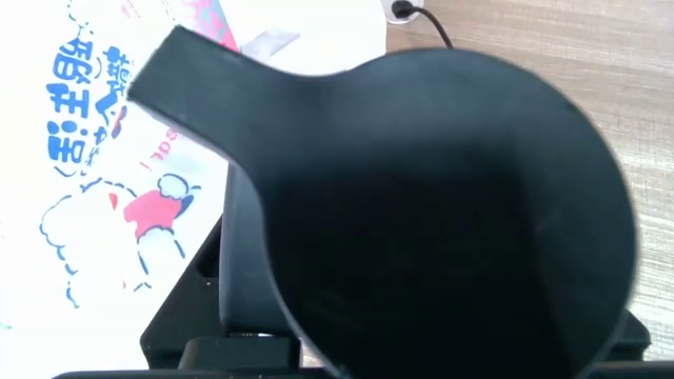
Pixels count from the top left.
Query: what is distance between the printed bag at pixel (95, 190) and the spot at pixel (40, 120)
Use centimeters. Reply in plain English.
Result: I get 6.4 centimetres.
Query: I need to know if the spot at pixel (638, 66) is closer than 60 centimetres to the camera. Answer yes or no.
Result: yes
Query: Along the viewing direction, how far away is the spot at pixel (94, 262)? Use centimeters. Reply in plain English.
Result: Depth: 26.4 centimetres.
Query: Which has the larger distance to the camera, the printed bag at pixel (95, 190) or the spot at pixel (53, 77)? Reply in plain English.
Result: The printed bag at pixel (95, 190) is further.
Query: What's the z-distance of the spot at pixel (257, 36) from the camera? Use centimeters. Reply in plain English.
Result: The camera is 27.3 centimetres from the spot at pixel (257, 36).
